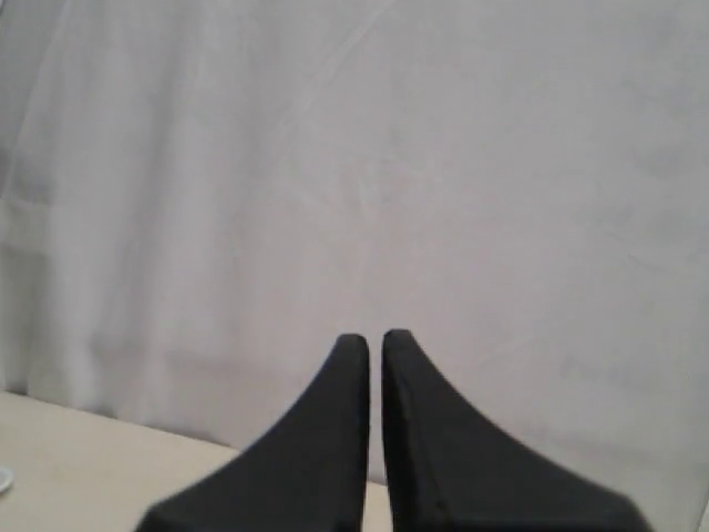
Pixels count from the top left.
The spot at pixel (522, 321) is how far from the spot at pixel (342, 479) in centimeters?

It comes to 71.4 cm.

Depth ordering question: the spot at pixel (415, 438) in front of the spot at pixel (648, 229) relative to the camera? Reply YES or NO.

YES

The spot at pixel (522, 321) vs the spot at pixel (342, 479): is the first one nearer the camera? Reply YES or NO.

NO

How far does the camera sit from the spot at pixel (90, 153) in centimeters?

Depth: 81.0 cm.

